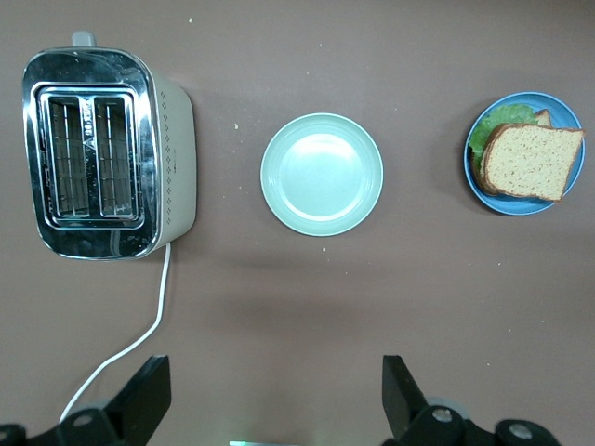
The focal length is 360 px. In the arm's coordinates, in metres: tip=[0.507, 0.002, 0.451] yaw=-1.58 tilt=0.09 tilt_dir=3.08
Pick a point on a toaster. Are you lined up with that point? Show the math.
Toaster: at (110, 143)
Spot straight below the gripper: (295, 216)
Gap right in the image ~ -0.225 m
Gap up in the image ~ 0.118 m
Image right, in the arm's axes = (cos(yaw), sin(yaw)) = (cos(-1.58), sin(-1.58)) = (-0.009, -1.000)
Image up, in the arm's axes = (-sin(yaw), cos(yaw)) = (1.000, -0.009)
Move = gap right * image right + gap up * image up = -0.225 * (-0.009, -1.000) + 0.118 * (1.000, -0.009) = (0.120, 0.224) m
New position = tip + move = (0.507, 0.002) + (0.120, 0.224) = (0.627, 0.226) m
Length of the move = sqrt(0.120**2 + 0.224**2) = 0.254 m
Lined up (within 0.02 m)? 0.254 >= 0.02, so no
